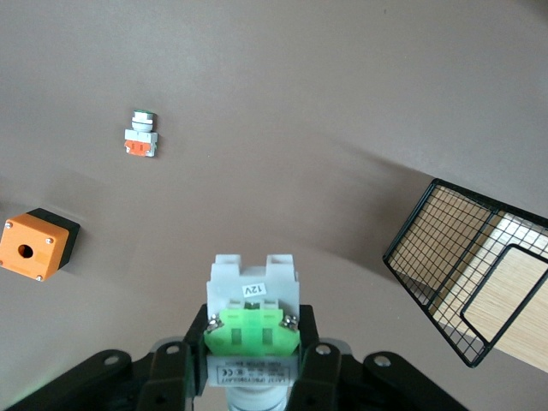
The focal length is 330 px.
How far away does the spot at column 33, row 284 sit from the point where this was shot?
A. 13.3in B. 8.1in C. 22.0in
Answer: C
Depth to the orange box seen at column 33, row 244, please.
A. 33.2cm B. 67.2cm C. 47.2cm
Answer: C
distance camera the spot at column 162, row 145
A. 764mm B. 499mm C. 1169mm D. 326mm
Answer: B
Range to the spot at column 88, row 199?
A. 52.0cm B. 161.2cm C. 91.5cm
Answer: A
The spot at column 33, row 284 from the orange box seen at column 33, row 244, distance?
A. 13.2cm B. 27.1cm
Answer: A
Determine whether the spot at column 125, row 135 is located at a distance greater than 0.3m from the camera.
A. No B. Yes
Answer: B
